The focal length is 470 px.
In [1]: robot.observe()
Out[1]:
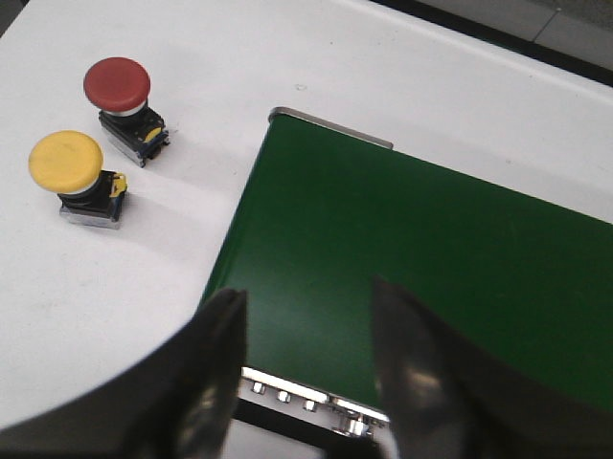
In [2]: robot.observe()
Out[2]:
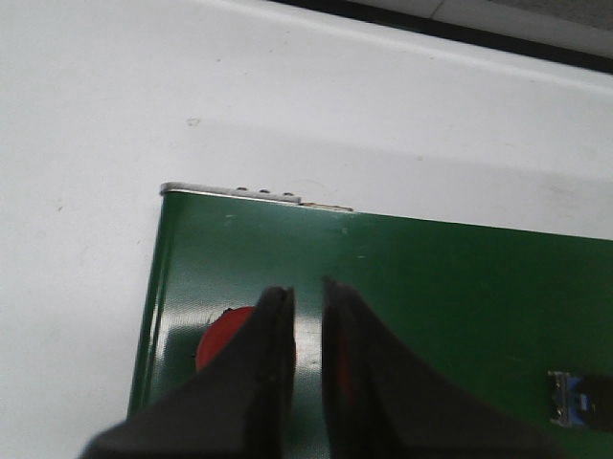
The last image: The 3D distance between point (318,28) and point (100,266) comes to 24.8 centimeters.
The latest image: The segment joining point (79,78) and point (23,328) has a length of 17.3 centimeters.
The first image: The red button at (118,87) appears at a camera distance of 28.5 centimeters.
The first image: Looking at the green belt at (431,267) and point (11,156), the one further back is point (11,156).
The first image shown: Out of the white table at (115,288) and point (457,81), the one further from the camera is point (457,81).
